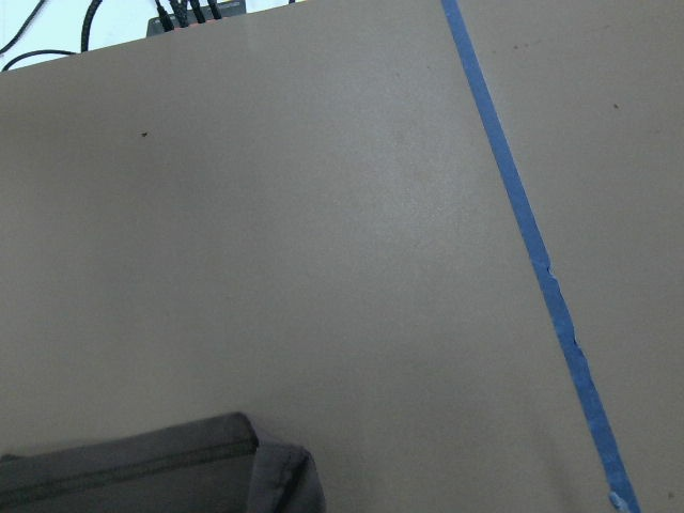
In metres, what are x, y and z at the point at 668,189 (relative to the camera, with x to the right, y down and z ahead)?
(0.186, -0.037, 0.283)

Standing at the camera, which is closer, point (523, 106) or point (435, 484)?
point (435, 484)

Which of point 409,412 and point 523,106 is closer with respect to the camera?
point 409,412

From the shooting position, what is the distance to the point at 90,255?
29.6 centimetres

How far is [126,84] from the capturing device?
0.335m

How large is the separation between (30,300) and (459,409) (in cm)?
25.1

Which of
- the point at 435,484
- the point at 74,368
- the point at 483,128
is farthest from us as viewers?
the point at 483,128

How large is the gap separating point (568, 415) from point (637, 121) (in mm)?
181

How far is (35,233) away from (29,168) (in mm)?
48

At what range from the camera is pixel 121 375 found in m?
0.271

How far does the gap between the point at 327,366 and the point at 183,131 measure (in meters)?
0.177

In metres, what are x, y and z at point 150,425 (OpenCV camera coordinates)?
(-0.102, 0.091, 0.262)

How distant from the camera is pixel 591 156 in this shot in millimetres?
293

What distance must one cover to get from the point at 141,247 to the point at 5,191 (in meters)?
0.104

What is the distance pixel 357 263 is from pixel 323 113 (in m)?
0.103

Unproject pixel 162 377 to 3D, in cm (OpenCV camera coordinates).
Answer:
(-9.8, 6.7, 26.9)

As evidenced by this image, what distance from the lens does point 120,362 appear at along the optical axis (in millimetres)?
274

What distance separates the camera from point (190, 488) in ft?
0.816

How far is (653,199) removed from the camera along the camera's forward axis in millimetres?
281

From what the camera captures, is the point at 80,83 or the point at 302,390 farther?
the point at 80,83

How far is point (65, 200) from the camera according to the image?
0.310 meters

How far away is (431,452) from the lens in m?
0.246

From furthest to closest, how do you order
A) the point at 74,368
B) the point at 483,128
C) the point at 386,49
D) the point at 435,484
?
the point at 386,49 → the point at 483,128 → the point at 74,368 → the point at 435,484
